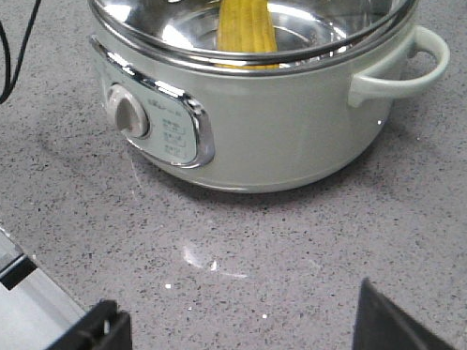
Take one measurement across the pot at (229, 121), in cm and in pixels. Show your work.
True size ~ 21.6 cm
Edges: (102, 91), (423, 91)
Size in pixels = 423 - 102 = 321 px
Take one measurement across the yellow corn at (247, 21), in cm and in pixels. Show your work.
True size ~ 4.3 cm
Edges: (218, 21), (271, 21)
Size in pixels = 271 - 218 = 53 px
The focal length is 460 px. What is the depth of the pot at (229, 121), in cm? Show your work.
Depth = focal length * true size / size in pixels = 460 * 21.6 / 321 = 31.0 cm
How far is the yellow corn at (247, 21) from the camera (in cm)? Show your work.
Depth = focal length * true size / size in pixels = 460 * 4.3 / 53 = 37.3 cm
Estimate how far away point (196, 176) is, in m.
0.35
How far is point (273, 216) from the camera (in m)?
0.37
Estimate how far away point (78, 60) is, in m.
0.49
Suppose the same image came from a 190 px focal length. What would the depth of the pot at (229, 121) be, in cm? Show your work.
Depth = focal length * true size / size in pixels = 190 * 21.6 / 321 = 12.8 cm
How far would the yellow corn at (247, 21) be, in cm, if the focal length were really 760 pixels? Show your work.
Depth = focal length * true size / size in pixels = 760 * 4.3 / 53 = 61.7 cm
